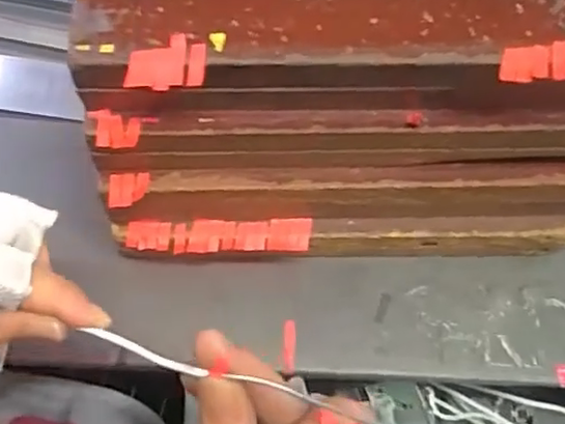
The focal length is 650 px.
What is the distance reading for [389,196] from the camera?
1.022 ft

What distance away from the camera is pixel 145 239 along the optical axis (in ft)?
1.056

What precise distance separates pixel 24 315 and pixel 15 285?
1.9 cm

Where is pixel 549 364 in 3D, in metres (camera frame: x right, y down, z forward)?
(0.133, 0.076, 0.352)

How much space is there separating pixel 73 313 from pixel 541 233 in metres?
0.234

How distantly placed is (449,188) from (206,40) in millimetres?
134

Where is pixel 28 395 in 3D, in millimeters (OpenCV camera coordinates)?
(-200, 145, 498)

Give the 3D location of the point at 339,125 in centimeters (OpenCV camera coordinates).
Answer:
(2.3, -3.5, 27.1)

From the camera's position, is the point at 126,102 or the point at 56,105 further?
the point at 56,105

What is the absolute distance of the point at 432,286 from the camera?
0.361 metres

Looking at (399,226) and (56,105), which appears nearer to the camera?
(399,226)

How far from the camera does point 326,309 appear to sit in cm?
35.4

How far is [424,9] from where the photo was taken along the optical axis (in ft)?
0.824

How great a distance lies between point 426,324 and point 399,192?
83 mm

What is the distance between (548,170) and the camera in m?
0.311

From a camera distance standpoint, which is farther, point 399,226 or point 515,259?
point 515,259

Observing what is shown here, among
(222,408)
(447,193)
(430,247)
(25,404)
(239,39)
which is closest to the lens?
(222,408)

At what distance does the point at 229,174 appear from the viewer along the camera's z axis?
29.8cm

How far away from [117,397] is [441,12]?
390 mm

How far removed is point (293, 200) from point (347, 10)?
0.098 meters

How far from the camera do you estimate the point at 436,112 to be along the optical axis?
27.5cm

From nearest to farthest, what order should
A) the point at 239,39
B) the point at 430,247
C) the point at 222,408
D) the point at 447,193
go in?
the point at 222,408 → the point at 239,39 → the point at 447,193 → the point at 430,247

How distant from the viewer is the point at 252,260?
1.178 feet
